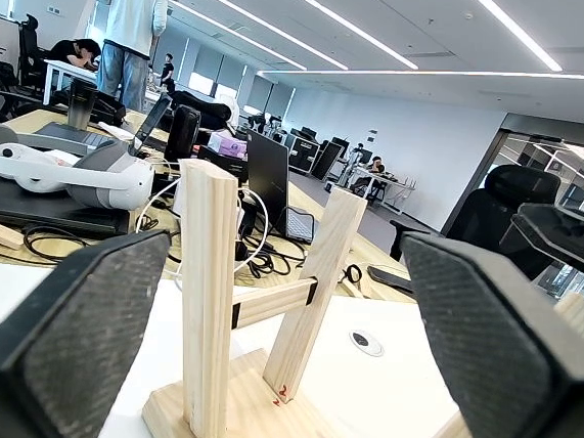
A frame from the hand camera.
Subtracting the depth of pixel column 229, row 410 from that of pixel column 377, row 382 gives 16.5 cm.
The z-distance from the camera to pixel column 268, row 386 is 30.3 cm.
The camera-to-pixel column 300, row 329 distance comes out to 28.5 cm.
